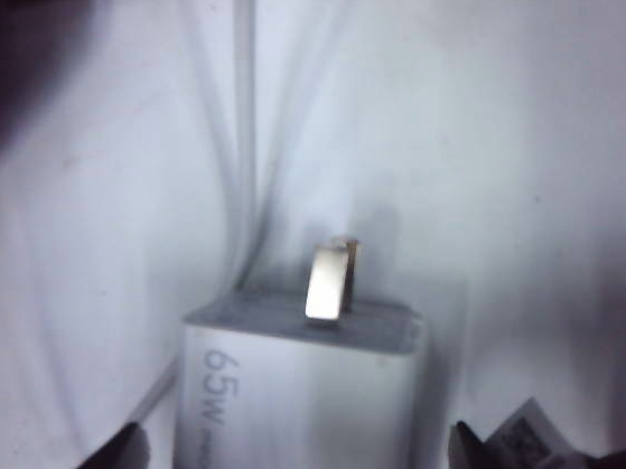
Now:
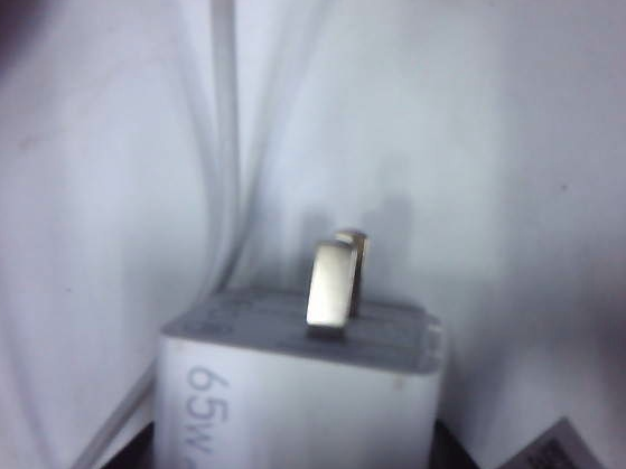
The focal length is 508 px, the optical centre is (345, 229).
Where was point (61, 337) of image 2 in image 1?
[95, 334]
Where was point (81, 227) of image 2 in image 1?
[115, 236]
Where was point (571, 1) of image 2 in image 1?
[536, 41]
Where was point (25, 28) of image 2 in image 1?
[69, 64]
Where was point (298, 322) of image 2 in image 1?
[299, 316]
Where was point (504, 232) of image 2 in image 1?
[483, 238]
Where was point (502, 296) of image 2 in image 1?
[482, 294]
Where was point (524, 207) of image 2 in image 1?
[500, 216]
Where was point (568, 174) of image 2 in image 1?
[537, 187]
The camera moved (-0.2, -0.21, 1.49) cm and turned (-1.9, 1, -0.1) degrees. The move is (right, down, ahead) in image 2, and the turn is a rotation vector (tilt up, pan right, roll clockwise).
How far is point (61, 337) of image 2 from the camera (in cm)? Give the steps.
Match in image 1: (95, 334)
Lens distortion: small
With the camera's turn undone = (95, 334) rotated by (1.9, -1, 0.1) degrees = (85, 317)
Parallax in x = 85 - 61 = 24 px
Pixels from centre = 85 - 345 = -260 px
Depth = (focal length * move right - pixels from centre * move ahead) / parallax = (508 * (-0.2) - (-260) * 1.49) / 24 = (-101.6 - (-387.4)) / 24 = 285.8 / 24 = 11.9 cm
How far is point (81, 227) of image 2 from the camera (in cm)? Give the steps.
Match in image 1: (115, 236)
Lens distortion: small
With the camera's turn undone = (115, 236) rotated by (1.9, -1, 0.1) degrees = (104, 219)
Parallax in x = 104 - 81 = 23 px
Pixels from centre = 104 - 345 = -241 px
Depth = (focal length * move right - pixels from centre * move ahead) / parallax = (508 * (-0.2) - (-241) * 1.49) / 23 = (-101.6 - (-359.09)) / 23 = 257.49 / 23 = 11.2 cm
